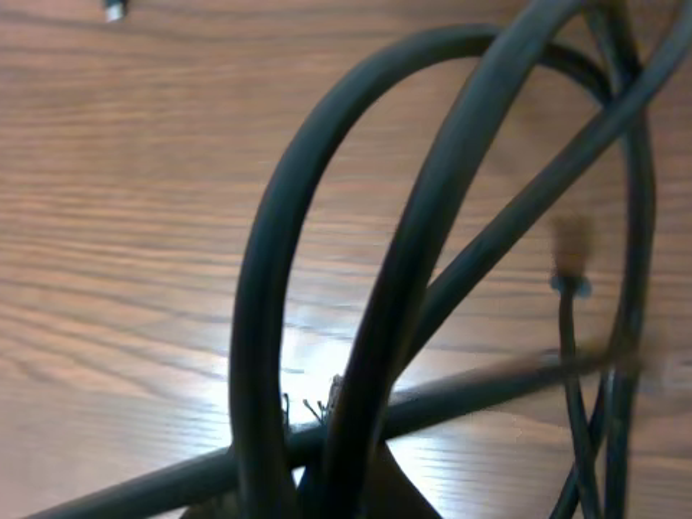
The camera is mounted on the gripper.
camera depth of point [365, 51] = 22.5 cm
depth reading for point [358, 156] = 23.3 cm
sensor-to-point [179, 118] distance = 24.3 cm
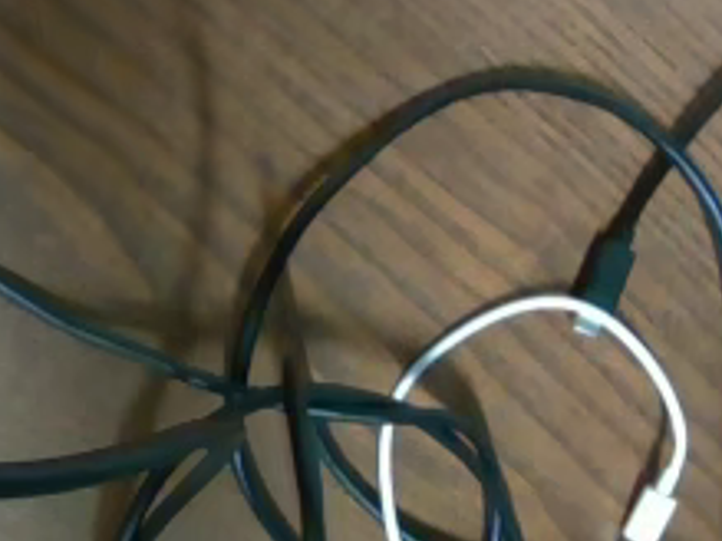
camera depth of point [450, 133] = 30.6 cm
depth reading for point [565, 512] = 33.1 cm
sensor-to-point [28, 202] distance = 25.3 cm
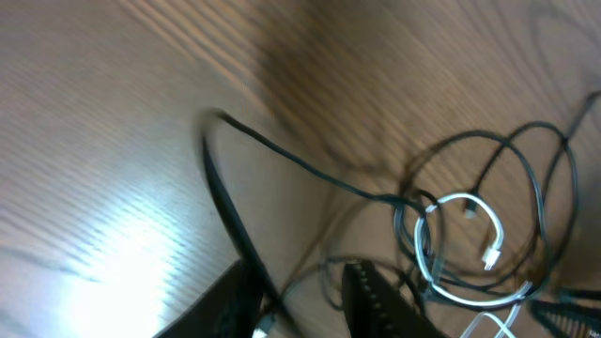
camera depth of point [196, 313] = 6.2 cm
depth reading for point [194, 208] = 25.1 cm
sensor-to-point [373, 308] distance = 7.0 cm
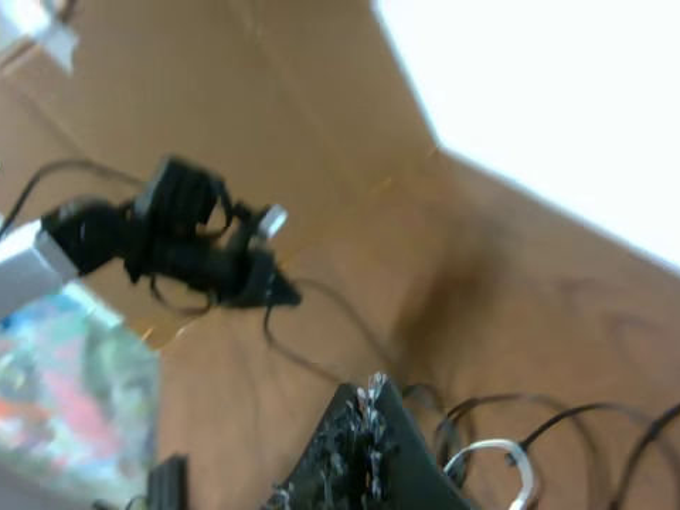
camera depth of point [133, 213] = 46.7 cm
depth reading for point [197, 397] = 86.6 cm
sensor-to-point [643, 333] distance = 52.0 cm
